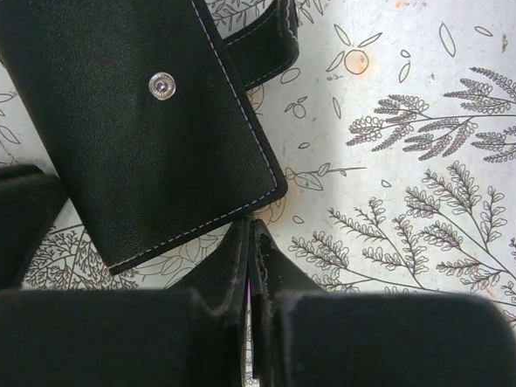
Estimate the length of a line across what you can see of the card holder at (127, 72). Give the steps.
Physical span: about 10.1 cm
Edge pixels: (40, 136), (296, 18)
Apparent span = sqrt((296 - 40)^2 + (136 - 18)^2) = 282 px
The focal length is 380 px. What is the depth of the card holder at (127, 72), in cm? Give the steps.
Depth = focal length * physical span / apparent span = 380 * 10.1 / 282 = 13.6 cm
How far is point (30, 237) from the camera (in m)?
0.13
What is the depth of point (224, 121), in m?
0.13
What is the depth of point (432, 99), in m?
0.14
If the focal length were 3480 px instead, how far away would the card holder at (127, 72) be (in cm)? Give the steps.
Depth = focal length * physical span / apparent span = 3480 * 10.1 / 282 = 124.6 cm
